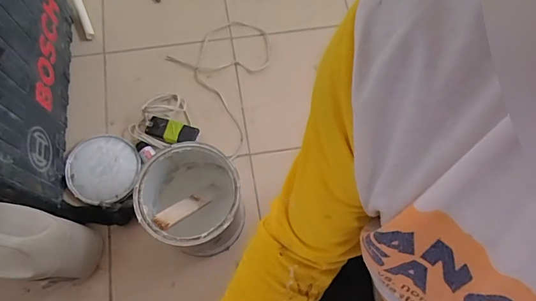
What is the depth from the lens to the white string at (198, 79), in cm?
90.0
